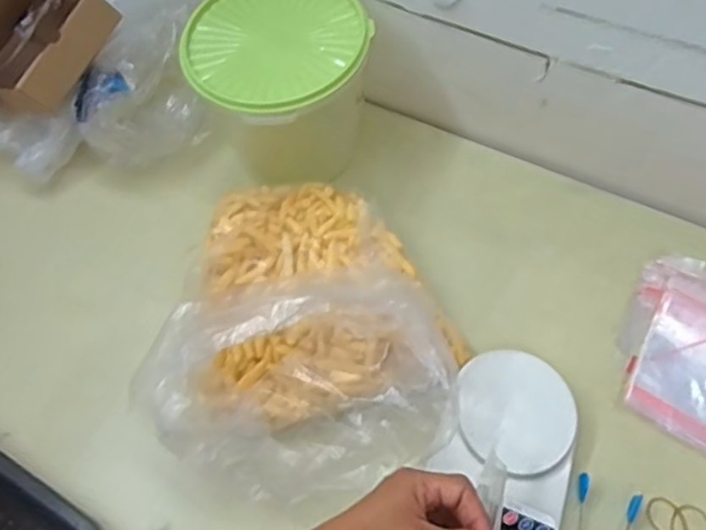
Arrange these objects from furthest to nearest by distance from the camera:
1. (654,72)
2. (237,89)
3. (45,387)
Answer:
(45,387) → (237,89) → (654,72)

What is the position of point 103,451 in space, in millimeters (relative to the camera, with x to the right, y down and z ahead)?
(-264, 190, 709)

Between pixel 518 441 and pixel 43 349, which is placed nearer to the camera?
pixel 518 441

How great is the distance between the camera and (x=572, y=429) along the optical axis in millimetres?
646

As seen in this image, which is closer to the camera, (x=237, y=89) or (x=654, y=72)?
(x=654, y=72)

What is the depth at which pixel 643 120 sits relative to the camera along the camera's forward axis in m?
0.684

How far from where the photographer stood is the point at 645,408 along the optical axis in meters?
0.673

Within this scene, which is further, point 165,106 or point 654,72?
point 165,106

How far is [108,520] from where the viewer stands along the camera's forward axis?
0.679m

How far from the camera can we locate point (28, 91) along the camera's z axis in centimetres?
76.2

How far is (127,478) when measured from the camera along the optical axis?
0.693 meters

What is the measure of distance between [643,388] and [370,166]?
0.421 metres

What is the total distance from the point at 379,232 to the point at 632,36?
0.333m

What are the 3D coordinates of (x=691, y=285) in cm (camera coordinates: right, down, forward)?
(37.2, 1.8, 70.1)

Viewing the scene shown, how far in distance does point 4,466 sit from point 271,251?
343 millimetres

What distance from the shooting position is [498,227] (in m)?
0.803

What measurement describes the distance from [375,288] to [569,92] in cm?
32.4

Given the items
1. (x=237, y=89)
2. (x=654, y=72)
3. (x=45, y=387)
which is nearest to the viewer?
(x=654, y=72)

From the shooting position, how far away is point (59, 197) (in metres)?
0.865

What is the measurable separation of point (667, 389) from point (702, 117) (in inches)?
11.28

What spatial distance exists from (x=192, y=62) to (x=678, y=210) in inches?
24.04

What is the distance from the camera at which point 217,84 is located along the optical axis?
2.252 ft

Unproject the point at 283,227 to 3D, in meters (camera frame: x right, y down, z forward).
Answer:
(-0.085, -0.050, 0.765)
